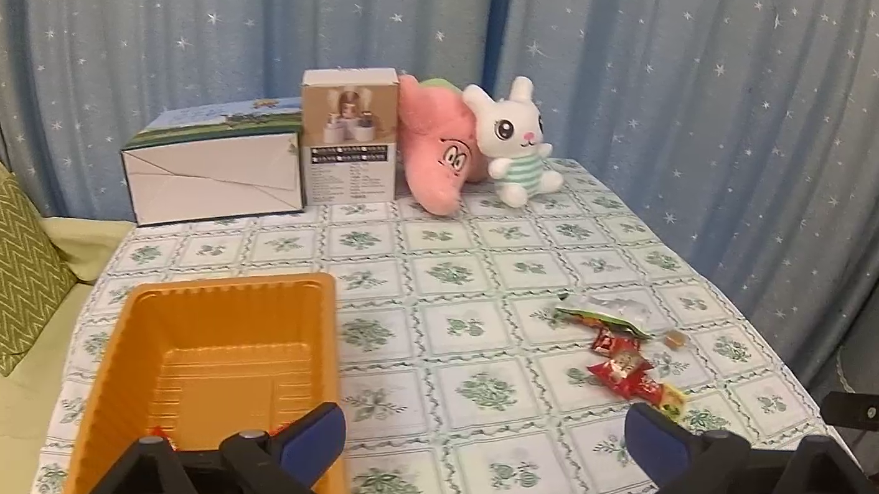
Input: Quick check: width of the pink plush? No need to be exact. Reply in plain English.
Output: Looks like 12 cm.
Input: Give the depth of the orange tray relative to the camera. No need to be exact. Reply in plain English.
Output: Roughly 39 cm.
